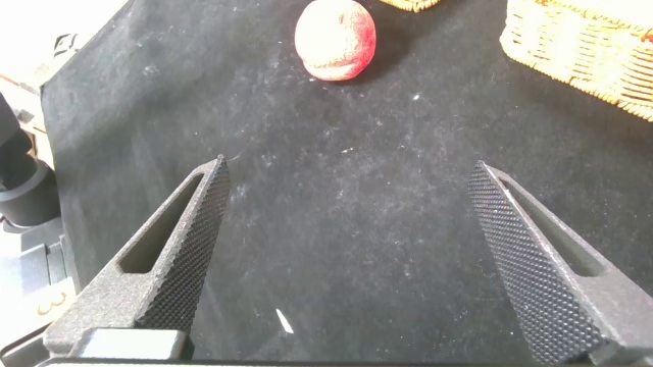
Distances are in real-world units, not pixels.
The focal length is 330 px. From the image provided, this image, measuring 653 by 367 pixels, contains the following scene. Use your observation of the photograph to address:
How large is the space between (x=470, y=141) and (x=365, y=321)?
0.495 feet

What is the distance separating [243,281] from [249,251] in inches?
1.04

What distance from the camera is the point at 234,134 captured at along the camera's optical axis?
1.178 feet

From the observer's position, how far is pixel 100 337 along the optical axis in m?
0.07

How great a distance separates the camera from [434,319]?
0.689 ft

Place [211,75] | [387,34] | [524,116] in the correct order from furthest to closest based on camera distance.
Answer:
[211,75]
[387,34]
[524,116]

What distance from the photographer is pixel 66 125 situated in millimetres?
530

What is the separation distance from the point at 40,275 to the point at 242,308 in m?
0.36

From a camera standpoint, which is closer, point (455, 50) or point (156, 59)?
point (455, 50)

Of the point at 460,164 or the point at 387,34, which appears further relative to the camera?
the point at 387,34

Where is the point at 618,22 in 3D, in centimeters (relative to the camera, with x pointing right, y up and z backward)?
(16.0, 8.9, -17.9)

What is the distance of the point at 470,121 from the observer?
0.25 metres

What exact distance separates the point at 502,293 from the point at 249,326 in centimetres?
18.5

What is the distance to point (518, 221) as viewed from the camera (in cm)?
9.8

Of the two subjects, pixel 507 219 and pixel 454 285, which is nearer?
pixel 507 219

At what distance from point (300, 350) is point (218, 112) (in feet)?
0.90

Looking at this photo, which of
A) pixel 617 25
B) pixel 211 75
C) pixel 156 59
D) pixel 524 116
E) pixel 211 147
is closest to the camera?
pixel 617 25

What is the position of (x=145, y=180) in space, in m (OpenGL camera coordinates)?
(-0.212, 0.007, -0.391)

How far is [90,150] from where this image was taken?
1.542 feet

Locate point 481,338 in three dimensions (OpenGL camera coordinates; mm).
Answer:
(93, -90, -195)

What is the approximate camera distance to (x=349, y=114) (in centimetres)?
30.3

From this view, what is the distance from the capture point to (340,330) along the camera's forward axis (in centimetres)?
23.2

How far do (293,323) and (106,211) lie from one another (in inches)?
11.58
